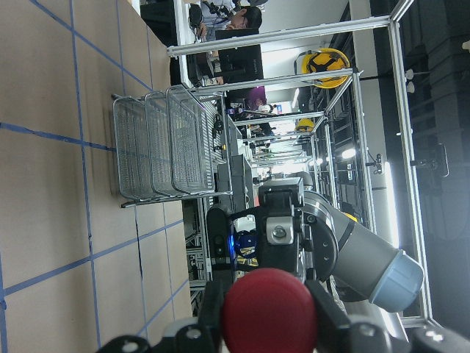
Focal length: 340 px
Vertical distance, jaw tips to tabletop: 381mm
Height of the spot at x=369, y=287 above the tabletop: 493mm
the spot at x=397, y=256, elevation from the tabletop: 531mm
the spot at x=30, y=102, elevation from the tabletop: 0mm
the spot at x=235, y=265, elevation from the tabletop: 345mm
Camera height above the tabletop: 391mm
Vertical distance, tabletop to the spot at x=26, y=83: 0mm
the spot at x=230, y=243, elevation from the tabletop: 343mm
